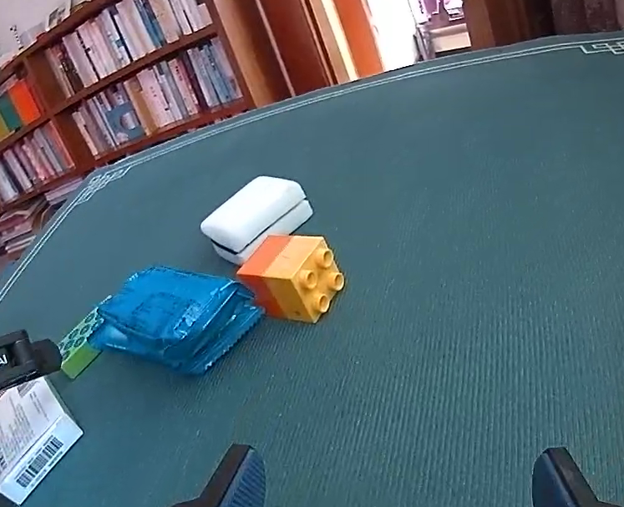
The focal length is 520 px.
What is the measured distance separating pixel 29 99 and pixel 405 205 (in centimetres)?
199.5

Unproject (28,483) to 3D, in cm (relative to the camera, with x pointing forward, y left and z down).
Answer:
(24.1, 16.8, 12.2)

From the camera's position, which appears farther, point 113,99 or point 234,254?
point 113,99

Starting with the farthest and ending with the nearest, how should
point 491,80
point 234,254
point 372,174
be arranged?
point 491,80, point 372,174, point 234,254

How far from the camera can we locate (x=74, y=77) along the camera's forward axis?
1.66 meters

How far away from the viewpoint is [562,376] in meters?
0.17

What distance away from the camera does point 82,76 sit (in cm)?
165.1

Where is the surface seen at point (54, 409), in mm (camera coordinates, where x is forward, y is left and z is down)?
(260, 151, 83)

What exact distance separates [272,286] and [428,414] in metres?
0.10

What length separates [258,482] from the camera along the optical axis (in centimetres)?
11.1

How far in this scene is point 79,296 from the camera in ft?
1.34

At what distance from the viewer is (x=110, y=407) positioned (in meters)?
0.27

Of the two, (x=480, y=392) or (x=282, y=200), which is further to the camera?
(x=282, y=200)

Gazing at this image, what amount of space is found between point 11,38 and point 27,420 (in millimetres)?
2144

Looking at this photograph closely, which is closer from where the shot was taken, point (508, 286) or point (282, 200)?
point (508, 286)

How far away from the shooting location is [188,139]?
63.1 cm

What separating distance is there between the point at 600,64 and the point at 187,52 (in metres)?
1.36

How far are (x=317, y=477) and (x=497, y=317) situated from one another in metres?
0.10

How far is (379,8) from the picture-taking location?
8.947 ft

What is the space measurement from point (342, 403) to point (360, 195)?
172 millimetres

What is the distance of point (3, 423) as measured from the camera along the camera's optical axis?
10.68 inches

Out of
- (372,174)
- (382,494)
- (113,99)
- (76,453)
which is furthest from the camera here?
(113,99)

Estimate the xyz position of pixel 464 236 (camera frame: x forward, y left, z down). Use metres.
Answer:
(0.268, -0.081, -0.010)
